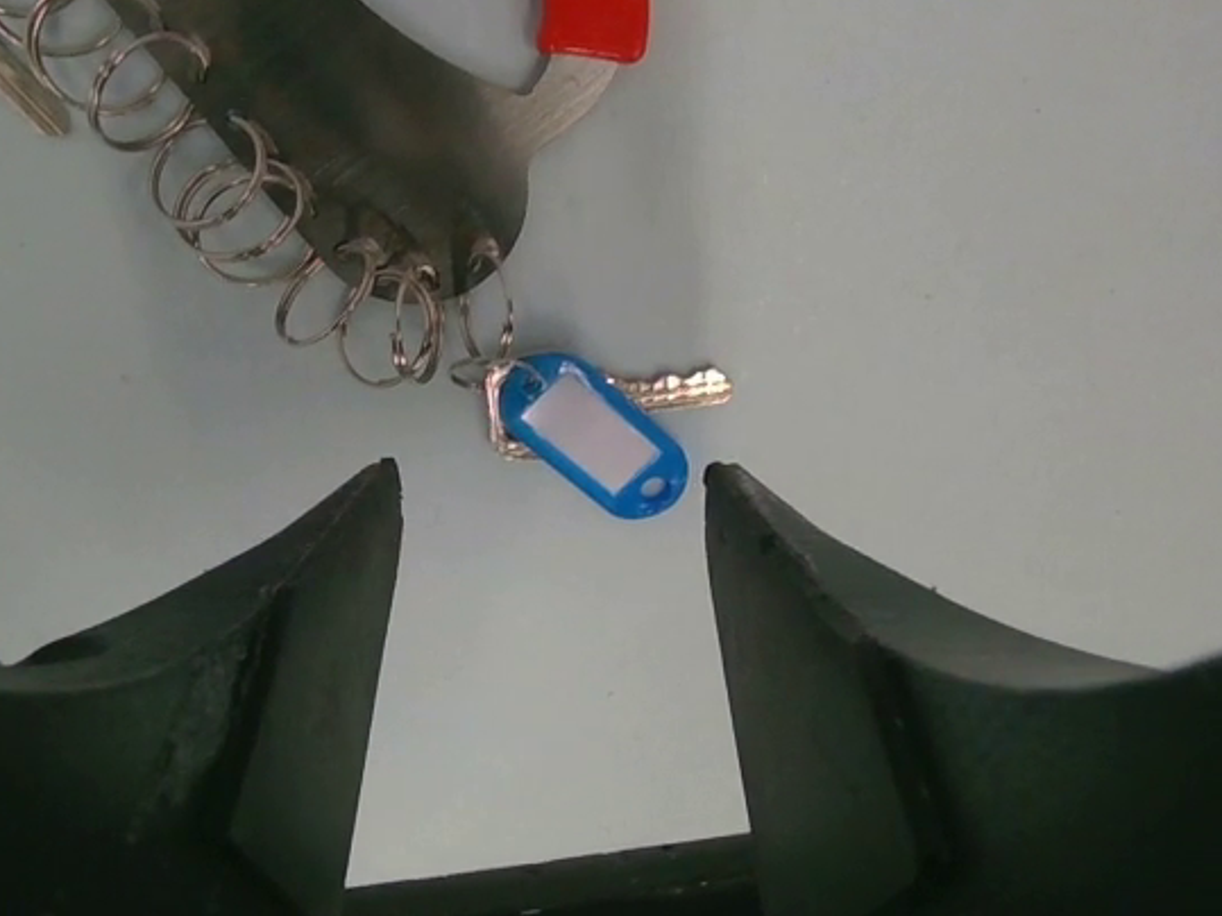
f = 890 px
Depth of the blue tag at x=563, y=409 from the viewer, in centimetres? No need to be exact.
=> approx. 19 cm
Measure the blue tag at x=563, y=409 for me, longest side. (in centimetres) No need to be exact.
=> approx. 5 cm
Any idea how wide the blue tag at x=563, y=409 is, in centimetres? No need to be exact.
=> approx. 2 cm
